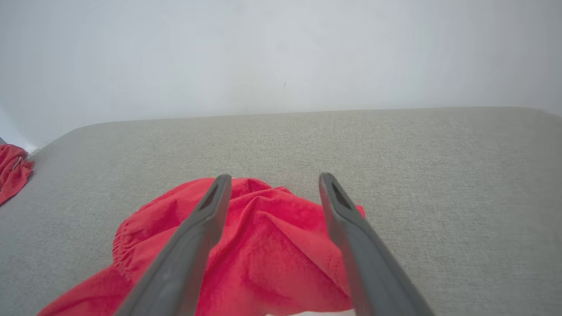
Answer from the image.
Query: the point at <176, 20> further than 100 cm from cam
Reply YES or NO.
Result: NO
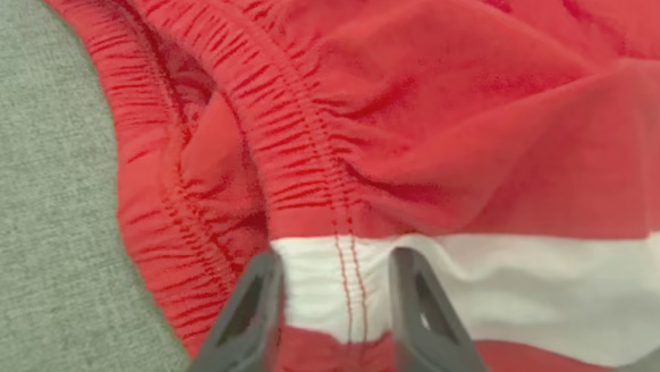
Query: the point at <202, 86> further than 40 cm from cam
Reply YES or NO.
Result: NO
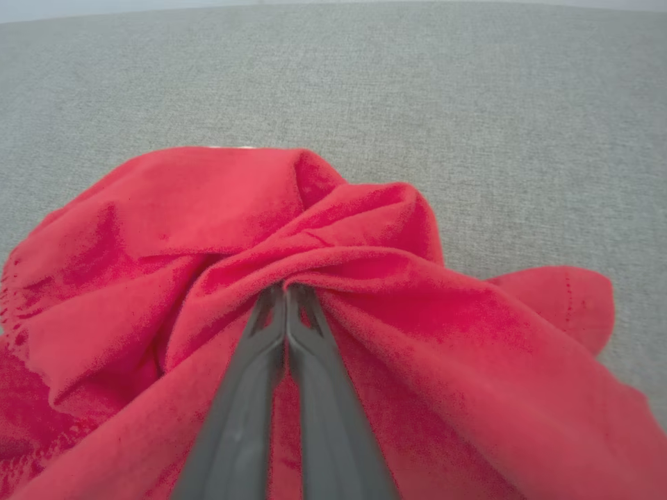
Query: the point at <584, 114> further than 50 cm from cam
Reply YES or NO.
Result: NO
